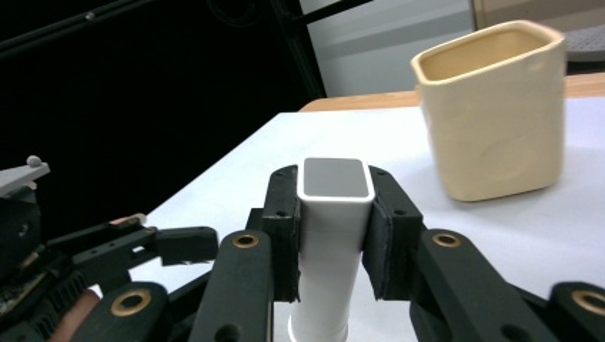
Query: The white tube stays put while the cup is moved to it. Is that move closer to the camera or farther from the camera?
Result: closer
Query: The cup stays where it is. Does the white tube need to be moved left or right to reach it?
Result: right
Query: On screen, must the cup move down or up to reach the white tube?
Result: down
